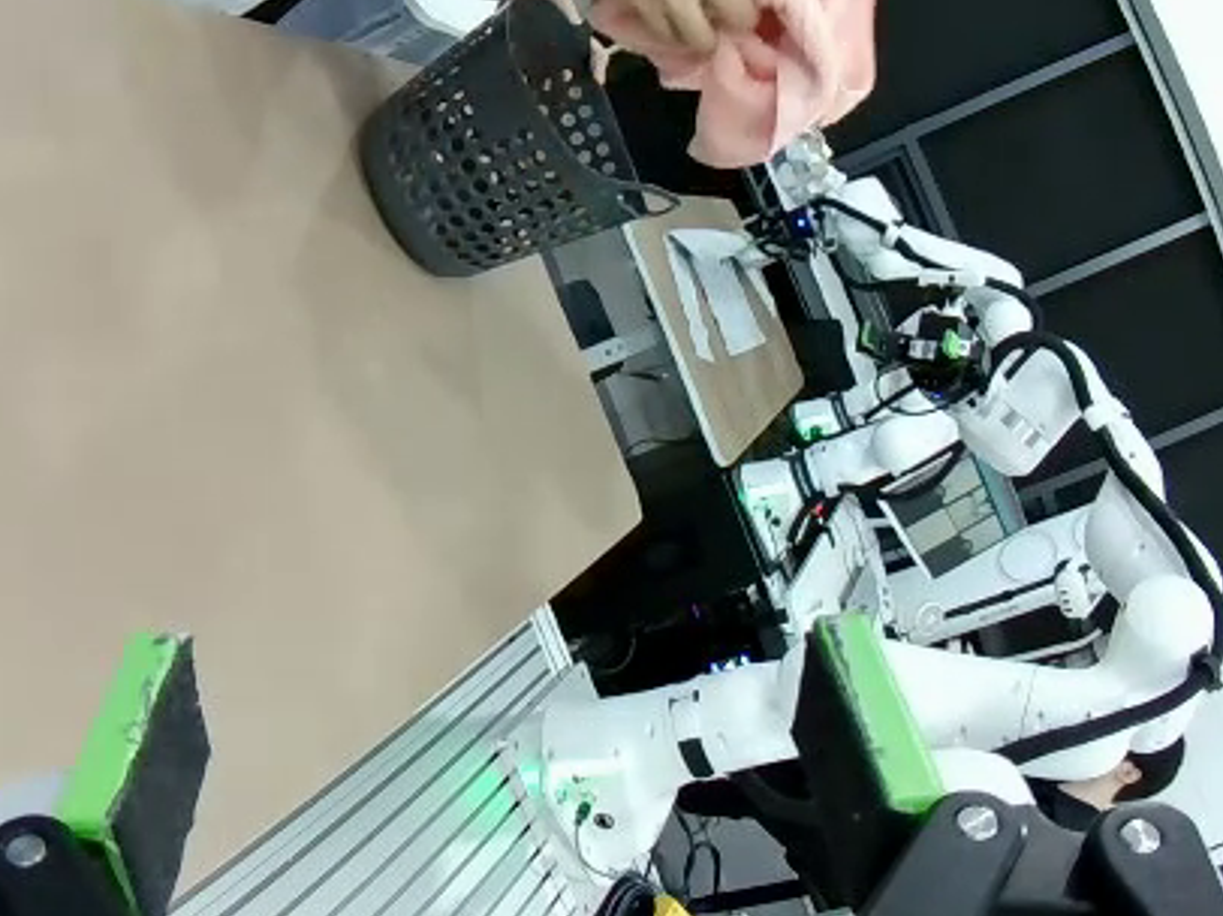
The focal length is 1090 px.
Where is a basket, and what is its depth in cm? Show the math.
Location: (498, 167)
Edge pixels: (457, 43), (530, 254)
Span in the image = √((530 − 457)² + (254 − 43)²) = 223 px
Real span ≈ 20.8 cm
Distance from the camera = focal length × real span / span in the image = 1090 × 20.8 / 223 = 101.7 cm
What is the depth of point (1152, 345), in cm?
400.7
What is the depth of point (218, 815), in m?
0.568
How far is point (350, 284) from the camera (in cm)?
91.8
